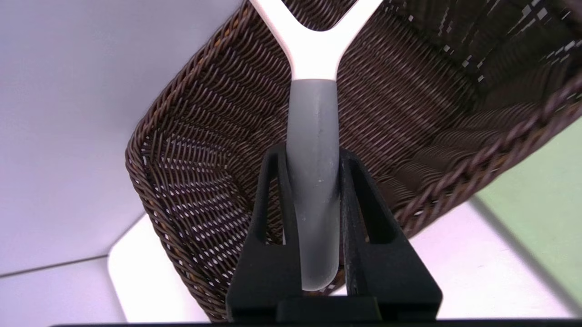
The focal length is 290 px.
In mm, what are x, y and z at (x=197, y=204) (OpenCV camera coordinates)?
(-86, 36, 269)

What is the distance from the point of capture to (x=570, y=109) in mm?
140

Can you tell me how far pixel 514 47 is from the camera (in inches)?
7.28

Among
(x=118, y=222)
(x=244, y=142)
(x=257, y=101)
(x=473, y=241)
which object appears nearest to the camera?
(x=473, y=241)

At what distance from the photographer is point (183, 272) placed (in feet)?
0.74

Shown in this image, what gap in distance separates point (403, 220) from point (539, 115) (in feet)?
0.28

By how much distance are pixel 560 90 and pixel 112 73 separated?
0.27m

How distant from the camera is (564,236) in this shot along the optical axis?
21.1cm

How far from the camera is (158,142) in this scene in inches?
10.30

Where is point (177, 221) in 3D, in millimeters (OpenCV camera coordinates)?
(-94, 47, 243)

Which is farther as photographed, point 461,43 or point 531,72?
point 461,43

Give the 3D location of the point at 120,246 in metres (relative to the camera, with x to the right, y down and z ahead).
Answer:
(-0.245, 0.117, 0.419)

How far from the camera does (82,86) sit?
0.21 meters

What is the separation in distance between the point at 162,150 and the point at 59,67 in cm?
9.8

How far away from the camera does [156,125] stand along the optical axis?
24.9 centimetres

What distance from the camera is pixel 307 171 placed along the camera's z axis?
120 mm

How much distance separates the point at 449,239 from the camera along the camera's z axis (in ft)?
0.80

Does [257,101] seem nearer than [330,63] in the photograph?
No

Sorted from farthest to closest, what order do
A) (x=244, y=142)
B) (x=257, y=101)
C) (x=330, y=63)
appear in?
(x=244, y=142) → (x=257, y=101) → (x=330, y=63)

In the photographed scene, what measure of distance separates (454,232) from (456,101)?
0.361ft

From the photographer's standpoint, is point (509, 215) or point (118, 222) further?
point (118, 222)

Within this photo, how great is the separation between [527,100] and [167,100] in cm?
24.8

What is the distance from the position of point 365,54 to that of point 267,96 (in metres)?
0.10
